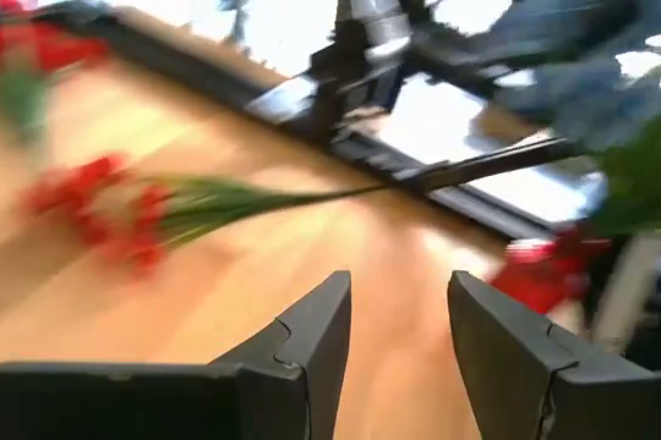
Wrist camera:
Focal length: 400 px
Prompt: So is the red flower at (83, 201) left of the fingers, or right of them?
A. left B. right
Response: A. left

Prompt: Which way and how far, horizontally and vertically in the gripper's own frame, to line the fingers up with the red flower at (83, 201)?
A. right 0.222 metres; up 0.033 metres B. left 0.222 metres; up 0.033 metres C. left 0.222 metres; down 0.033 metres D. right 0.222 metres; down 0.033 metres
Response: C. left 0.222 metres; down 0.033 metres

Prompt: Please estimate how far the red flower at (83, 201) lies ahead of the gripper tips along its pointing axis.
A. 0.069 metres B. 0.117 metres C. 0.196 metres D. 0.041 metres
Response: C. 0.196 metres

